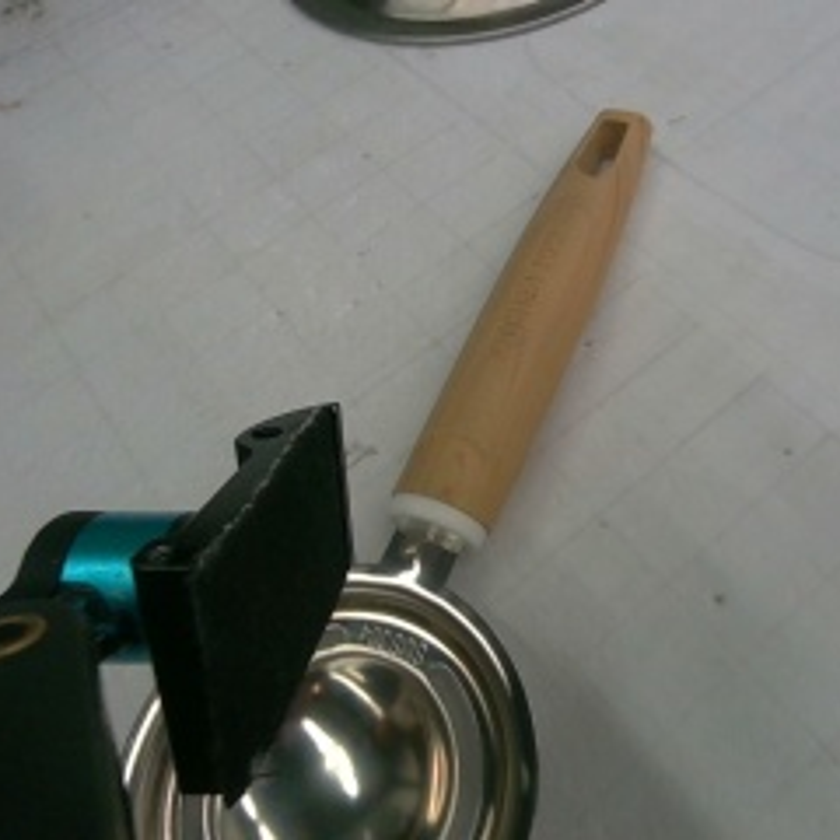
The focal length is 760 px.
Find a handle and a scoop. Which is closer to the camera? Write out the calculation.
Handle: pixel (484, 418), depth ~ 15.0 cm
Scoop: pixel (400, 757), depth ~ 12.7 cm
Compare the depths: 12.7 < 15.0
Answer: scoop
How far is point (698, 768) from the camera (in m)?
0.131
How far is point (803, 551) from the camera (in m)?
0.148
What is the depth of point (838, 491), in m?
0.153
